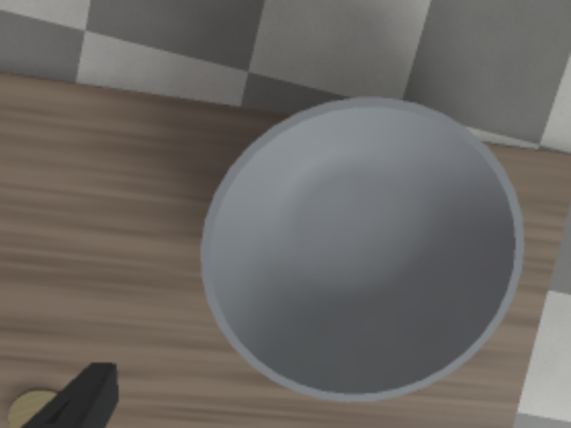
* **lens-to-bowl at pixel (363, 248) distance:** 28.0 centimeters
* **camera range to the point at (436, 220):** 27.7 centimeters
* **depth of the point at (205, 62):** 26.3 centimeters
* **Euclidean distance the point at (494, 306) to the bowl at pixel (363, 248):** 5.0 centimeters
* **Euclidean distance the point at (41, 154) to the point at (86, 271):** 4.4 centimeters
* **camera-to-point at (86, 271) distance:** 28.4 centimeters
